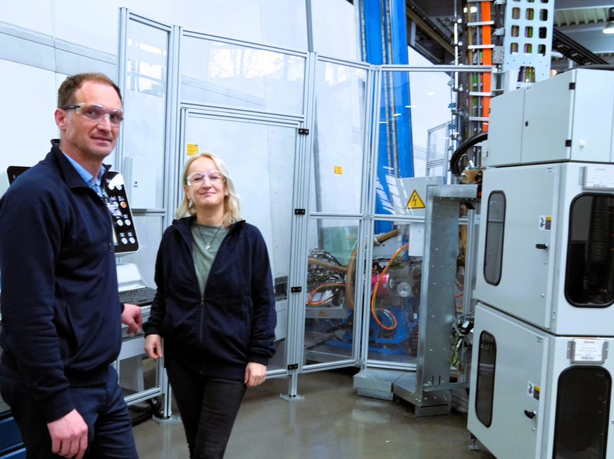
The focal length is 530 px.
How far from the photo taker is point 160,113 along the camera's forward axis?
10.5 ft

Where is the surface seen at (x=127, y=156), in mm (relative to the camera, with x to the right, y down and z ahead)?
(-1007, -407, 3000)

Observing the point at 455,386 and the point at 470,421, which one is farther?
the point at 455,386

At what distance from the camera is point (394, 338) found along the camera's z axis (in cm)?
417

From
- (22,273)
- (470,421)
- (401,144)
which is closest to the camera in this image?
(22,273)

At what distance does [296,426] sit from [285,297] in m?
0.87

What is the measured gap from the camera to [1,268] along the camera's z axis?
1.20 metres

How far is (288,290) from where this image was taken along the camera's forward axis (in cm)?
373

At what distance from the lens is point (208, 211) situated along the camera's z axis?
6.46 feet

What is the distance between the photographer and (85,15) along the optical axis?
3.35 meters

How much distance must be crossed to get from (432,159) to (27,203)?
341 centimetres

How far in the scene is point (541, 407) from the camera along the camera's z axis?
2307 millimetres

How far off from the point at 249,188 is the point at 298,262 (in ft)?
2.03

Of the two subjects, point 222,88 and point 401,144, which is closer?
point 222,88

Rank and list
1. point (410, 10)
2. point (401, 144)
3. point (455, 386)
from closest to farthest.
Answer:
point (455, 386) → point (401, 144) → point (410, 10)

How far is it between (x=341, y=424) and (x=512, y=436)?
116 cm

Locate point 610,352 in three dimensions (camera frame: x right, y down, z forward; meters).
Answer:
(1.29, 0.52, 2.26)

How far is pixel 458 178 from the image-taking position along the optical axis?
3.94 metres

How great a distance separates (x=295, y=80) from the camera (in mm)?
3707

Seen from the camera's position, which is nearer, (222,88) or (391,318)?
(222,88)

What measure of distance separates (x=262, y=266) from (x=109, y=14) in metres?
2.51

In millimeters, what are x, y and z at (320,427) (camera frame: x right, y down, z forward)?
(81, 1234, 3330)

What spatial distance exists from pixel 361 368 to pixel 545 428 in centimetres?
202
